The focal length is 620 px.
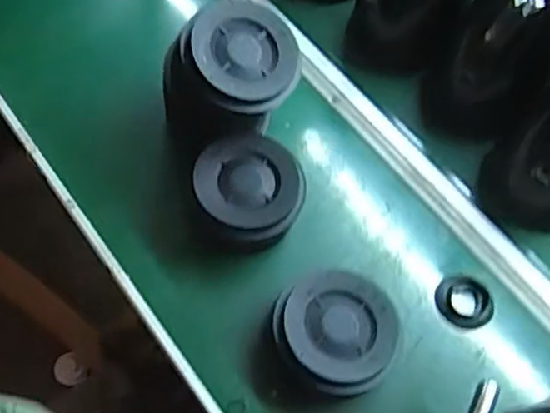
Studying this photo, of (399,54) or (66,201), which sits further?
(399,54)

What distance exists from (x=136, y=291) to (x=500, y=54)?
0.45m

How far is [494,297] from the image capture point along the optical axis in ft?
2.23

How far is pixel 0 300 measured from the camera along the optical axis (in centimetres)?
153.3

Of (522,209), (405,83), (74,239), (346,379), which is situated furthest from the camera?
(74,239)

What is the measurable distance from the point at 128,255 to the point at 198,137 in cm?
16.7

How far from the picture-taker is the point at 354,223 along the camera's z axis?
0.72 metres

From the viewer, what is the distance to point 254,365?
0.64 m

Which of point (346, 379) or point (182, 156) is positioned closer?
point (346, 379)

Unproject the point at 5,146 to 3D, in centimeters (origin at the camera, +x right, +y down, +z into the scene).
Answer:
(-69.0, -15.4, 153.5)

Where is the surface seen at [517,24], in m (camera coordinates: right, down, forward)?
(0.230, -0.173, 0.627)

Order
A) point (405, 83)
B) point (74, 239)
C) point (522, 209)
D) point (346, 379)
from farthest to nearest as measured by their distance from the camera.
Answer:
point (74, 239)
point (405, 83)
point (522, 209)
point (346, 379)

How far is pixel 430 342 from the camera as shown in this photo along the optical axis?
65.8 centimetres

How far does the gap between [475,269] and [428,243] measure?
55mm

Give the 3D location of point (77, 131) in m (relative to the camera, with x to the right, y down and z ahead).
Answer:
(-0.255, -0.098, 0.783)

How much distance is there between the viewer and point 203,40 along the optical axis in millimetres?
623

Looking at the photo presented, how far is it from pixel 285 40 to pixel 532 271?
1.182 feet

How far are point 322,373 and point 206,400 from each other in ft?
0.40

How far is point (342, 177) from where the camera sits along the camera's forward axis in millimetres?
750

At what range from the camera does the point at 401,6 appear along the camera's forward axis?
0.83m

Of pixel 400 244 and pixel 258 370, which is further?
pixel 400 244

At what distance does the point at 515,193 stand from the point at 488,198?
0.05m

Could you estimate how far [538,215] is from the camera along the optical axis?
71.7cm
